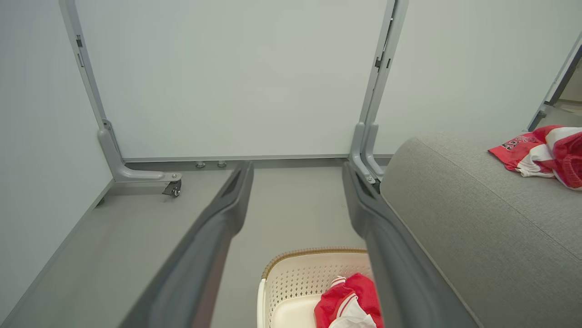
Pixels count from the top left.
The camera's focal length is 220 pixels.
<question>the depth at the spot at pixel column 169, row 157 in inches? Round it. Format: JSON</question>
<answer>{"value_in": 34}</answer>
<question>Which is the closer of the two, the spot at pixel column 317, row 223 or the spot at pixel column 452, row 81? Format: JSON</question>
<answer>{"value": "spot at pixel column 317, row 223"}</answer>
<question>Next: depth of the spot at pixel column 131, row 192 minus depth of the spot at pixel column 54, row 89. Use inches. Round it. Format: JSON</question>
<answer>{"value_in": 12}</answer>
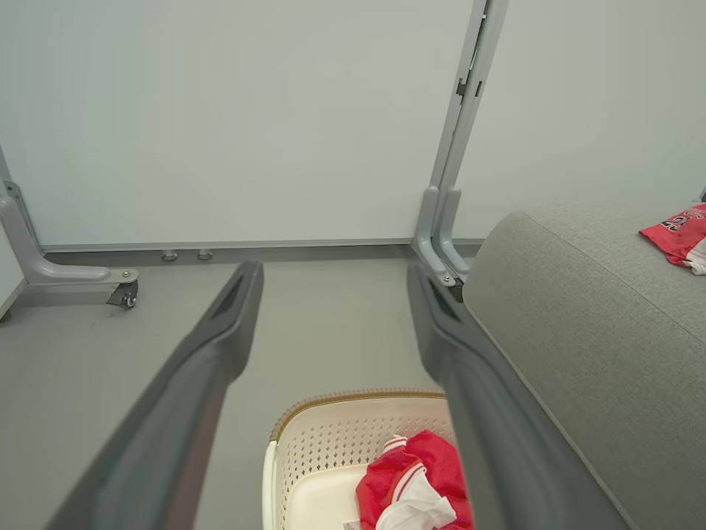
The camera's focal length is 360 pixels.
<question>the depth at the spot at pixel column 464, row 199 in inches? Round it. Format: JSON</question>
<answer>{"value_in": 40}</answer>
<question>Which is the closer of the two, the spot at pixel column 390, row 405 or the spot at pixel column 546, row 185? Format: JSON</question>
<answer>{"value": "spot at pixel column 390, row 405"}</answer>
